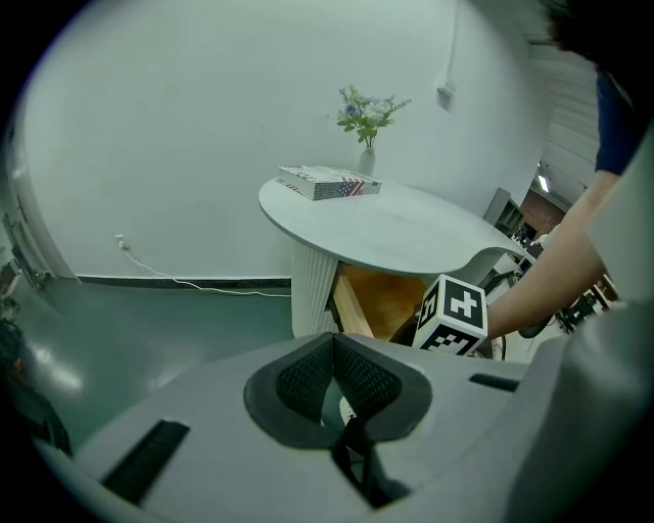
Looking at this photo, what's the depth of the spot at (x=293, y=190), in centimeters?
About 32.1 cm

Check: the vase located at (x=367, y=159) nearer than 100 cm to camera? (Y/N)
Y

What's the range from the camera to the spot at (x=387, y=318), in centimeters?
About 37.7 cm

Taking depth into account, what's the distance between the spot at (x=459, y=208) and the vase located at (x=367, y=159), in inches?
About 23.6 in

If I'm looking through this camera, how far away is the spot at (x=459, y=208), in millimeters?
About 662 mm

